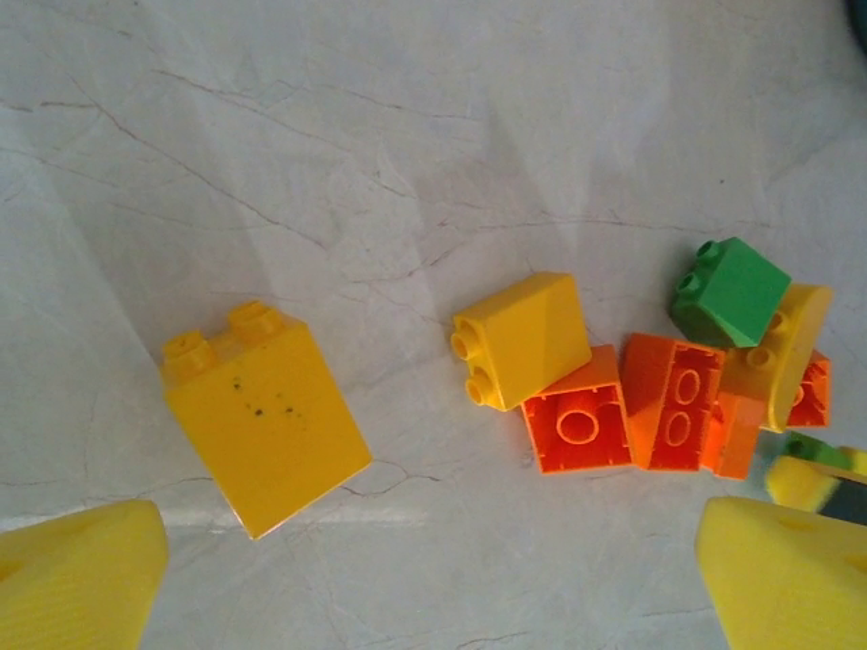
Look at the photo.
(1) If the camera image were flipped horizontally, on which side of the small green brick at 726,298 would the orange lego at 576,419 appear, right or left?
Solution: right
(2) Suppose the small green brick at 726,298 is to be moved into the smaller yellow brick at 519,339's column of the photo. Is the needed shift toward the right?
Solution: no
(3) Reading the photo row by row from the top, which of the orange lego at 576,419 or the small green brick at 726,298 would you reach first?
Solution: the small green brick
